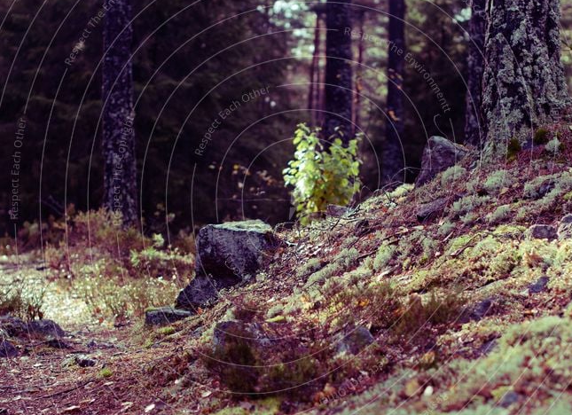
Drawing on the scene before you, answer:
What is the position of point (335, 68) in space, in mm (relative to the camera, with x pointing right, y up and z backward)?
(1065, 2974, -14778)

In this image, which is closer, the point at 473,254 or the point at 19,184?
the point at 473,254

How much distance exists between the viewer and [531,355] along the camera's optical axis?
4391 mm

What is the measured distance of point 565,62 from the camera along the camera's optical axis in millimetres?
23112

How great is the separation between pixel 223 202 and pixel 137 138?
3075mm

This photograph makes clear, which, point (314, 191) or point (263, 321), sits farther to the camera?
point (314, 191)

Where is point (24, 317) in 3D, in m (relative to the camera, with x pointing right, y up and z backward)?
(-3.47, -1.45, -9.17)

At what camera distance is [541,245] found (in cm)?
602

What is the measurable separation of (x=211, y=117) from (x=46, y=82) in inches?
206

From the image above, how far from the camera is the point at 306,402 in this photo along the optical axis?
4.79m

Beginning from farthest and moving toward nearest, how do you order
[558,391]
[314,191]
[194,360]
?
[314,191], [194,360], [558,391]

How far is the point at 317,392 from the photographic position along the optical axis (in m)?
4.82

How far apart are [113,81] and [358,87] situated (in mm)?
5870

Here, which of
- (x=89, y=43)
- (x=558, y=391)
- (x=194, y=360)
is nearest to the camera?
(x=558, y=391)

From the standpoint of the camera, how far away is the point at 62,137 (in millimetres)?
19996

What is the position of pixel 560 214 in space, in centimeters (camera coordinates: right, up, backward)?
(264, -6, -659)

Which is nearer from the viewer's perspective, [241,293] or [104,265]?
[241,293]

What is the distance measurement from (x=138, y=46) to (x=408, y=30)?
9833 millimetres

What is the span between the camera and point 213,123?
775 inches

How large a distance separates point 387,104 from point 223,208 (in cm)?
649

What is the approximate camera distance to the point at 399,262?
274 inches

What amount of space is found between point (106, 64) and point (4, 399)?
32.4ft

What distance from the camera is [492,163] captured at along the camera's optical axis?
816 centimetres
